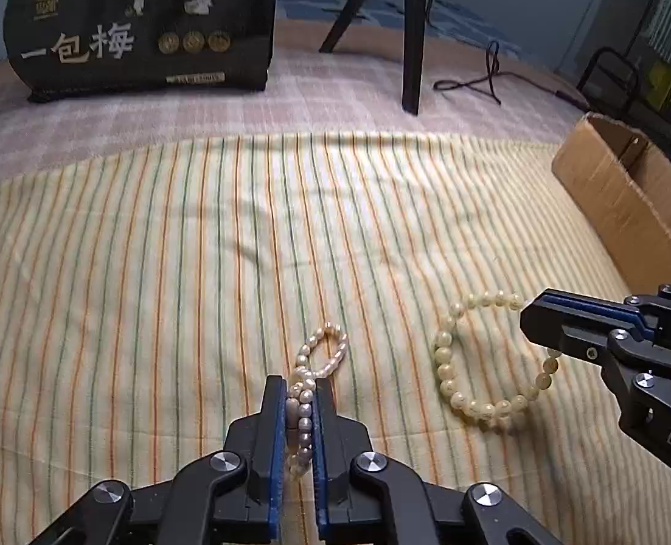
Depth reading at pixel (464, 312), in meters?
0.183 m
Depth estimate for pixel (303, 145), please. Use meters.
0.232 m
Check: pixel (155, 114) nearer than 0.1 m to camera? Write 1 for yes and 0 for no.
0
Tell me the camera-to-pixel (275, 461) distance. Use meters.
0.075 m
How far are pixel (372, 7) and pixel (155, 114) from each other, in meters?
0.545 m
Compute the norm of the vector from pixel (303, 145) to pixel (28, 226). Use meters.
0.177 m
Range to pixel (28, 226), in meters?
0.159 m
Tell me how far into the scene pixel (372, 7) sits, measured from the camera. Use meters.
0.570 m
